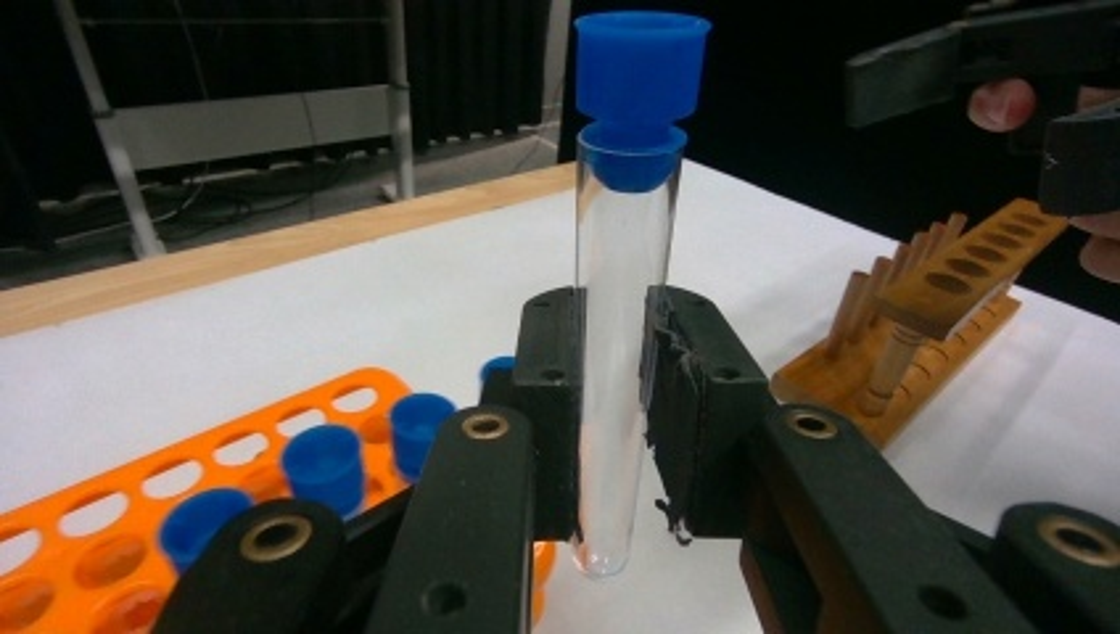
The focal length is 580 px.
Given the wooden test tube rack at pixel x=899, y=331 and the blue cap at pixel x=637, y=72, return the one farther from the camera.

Farther: the wooden test tube rack

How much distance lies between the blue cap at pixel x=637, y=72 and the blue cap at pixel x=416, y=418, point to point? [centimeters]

Around 9.6 centimetres, point to point.

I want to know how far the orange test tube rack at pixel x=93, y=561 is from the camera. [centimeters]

17.2 centimetres from the camera.

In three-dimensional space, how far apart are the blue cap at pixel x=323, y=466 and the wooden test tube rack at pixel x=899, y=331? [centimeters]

I'd say 27.3 centimetres.

